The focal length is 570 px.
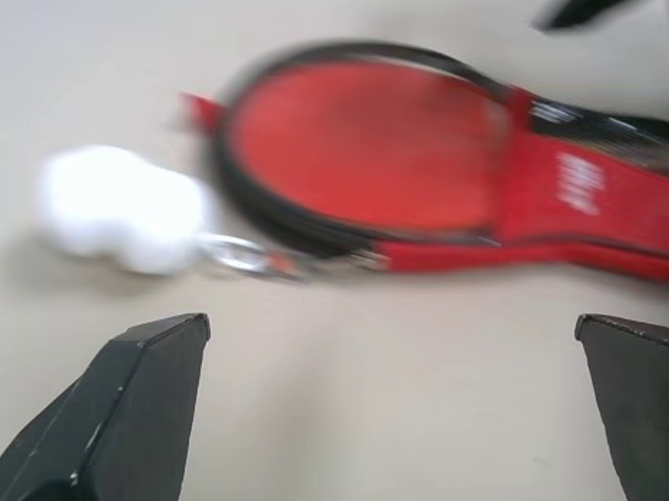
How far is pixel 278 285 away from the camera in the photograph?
9.89 inches

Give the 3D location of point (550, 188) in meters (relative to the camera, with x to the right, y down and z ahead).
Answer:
(0.107, -0.031, 0.277)

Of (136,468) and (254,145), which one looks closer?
(136,468)

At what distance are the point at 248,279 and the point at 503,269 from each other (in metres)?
0.123

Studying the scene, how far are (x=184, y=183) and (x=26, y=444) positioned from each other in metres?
0.188

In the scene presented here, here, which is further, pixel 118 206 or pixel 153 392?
pixel 118 206

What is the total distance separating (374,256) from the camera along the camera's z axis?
0.247m

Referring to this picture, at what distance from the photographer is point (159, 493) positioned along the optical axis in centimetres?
7.3

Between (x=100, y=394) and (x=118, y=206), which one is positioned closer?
(x=100, y=394)

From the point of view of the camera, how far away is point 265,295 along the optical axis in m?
0.247

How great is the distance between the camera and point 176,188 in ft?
0.772

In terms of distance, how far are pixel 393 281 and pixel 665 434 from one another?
190 millimetres

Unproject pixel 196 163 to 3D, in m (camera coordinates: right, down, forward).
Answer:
(-0.070, -0.044, 0.291)

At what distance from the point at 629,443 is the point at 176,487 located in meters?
0.068

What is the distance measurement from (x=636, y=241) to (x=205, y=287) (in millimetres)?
197

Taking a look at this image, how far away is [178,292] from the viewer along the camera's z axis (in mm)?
241

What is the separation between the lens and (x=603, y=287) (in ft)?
0.879

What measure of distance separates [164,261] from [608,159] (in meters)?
0.224

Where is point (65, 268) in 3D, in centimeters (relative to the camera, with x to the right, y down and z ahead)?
(-11.6, 0.8, 24.3)

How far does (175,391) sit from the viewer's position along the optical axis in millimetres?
84

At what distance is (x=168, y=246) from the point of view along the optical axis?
23.1 centimetres
